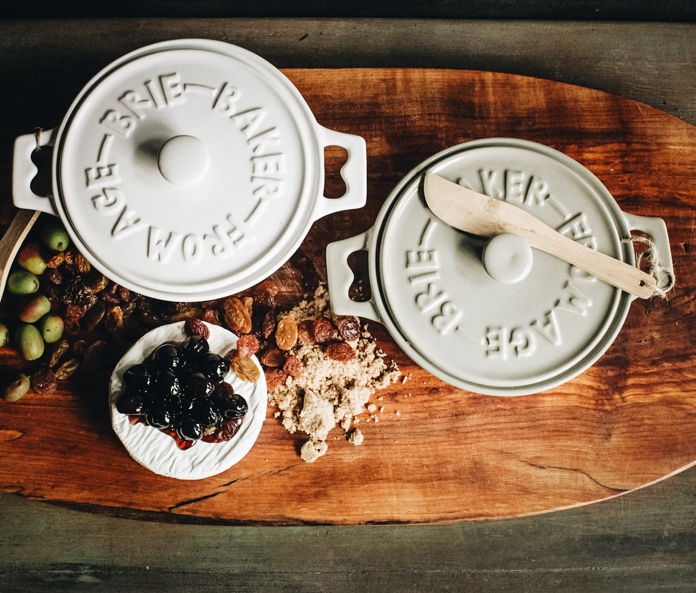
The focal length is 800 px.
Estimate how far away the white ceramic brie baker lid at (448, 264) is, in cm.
41.9
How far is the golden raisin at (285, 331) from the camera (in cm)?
46.6
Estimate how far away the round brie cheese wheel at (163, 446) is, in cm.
44.5
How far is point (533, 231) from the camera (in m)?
0.41
